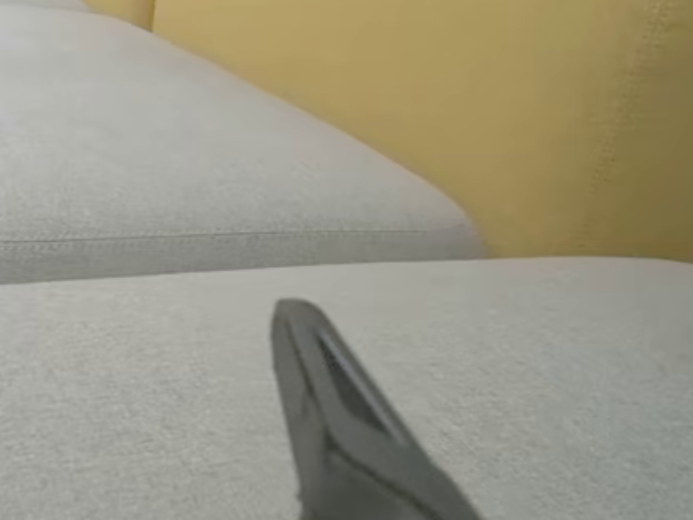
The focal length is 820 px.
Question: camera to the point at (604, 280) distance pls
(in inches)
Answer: The point at (604, 280) sits 23.2 in from the camera.

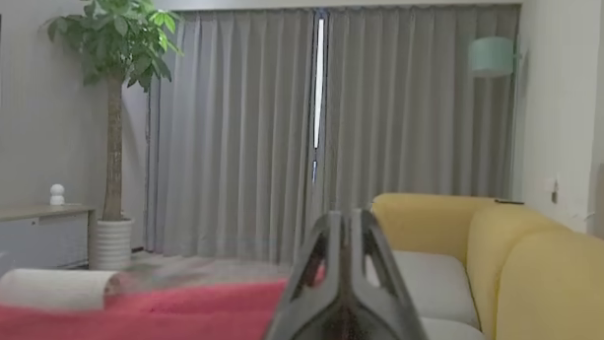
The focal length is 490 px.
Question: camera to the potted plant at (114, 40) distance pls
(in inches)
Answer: The potted plant at (114, 40) sits 127.4 in from the camera.

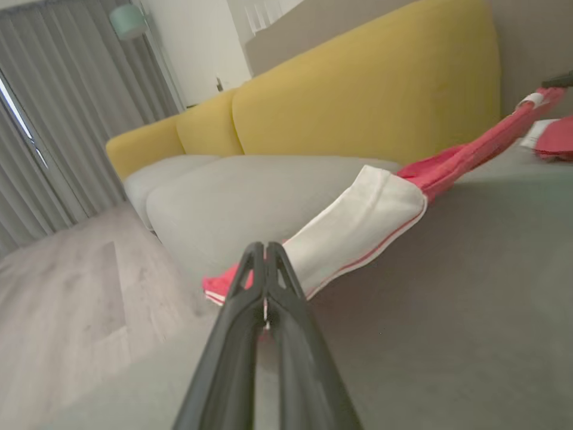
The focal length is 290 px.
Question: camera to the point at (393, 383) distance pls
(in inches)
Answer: The point at (393, 383) sits 8.0 in from the camera.

